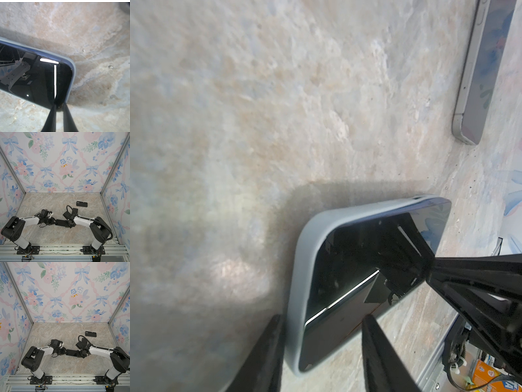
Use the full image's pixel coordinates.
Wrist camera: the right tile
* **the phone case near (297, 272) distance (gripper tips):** 0.026 m.
